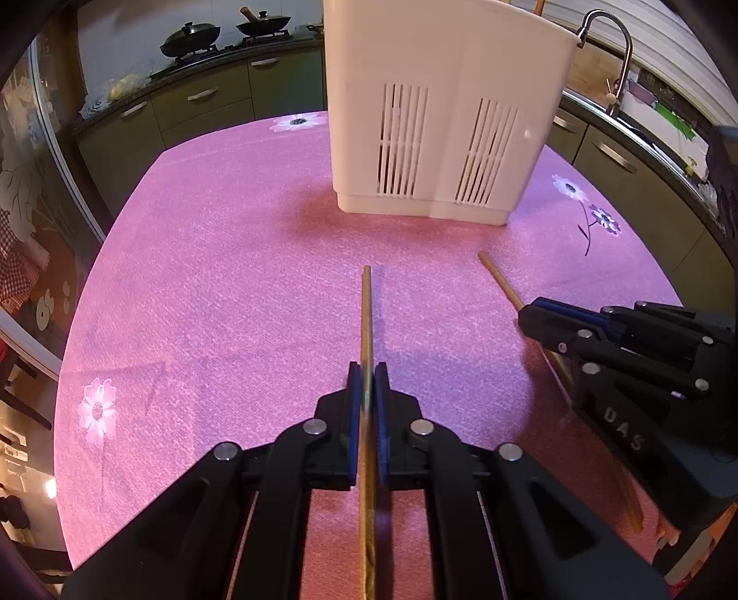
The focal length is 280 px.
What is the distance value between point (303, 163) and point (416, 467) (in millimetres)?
258

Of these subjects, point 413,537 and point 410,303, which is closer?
point 413,537

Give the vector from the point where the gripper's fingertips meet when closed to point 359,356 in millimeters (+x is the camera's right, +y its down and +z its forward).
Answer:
(-3, -9, 5)

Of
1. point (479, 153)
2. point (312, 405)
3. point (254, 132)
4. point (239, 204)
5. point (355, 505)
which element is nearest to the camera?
point (355, 505)

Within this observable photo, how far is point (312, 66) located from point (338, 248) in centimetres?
150.5

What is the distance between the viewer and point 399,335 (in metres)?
0.143

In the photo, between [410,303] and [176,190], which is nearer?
[410,303]

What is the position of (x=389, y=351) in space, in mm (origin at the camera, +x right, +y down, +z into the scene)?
(12, 23, 138)

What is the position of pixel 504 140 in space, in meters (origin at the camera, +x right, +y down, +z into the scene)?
(0.083, -0.097, 0.135)

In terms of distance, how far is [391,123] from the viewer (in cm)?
13.7

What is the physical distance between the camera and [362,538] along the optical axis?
0.084 metres

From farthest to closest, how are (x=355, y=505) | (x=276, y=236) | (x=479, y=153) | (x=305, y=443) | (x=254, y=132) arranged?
(x=254, y=132) → (x=276, y=236) → (x=479, y=153) → (x=355, y=505) → (x=305, y=443)

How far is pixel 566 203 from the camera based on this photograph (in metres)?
0.232

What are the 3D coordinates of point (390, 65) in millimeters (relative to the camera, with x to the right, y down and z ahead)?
(12, -119, 105)

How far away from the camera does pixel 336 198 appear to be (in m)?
0.207

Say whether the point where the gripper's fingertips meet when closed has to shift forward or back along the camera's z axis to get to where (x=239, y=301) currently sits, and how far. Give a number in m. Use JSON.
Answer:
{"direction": "forward", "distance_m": 0.021}

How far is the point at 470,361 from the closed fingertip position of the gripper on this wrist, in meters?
0.054

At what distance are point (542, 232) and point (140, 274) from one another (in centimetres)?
31.8

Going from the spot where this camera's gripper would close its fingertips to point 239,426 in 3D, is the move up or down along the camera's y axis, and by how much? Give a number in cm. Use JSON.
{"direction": "down", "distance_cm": 2.2}

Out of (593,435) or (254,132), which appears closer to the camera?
(593,435)

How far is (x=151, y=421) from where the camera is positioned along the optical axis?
107 mm

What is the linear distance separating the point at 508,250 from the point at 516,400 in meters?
0.109

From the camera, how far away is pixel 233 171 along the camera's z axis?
23.6cm

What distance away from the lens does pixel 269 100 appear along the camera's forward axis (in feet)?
3.587

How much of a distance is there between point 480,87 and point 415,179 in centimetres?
7.5

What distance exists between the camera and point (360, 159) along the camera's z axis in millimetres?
158

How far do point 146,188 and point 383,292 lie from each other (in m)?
0.298
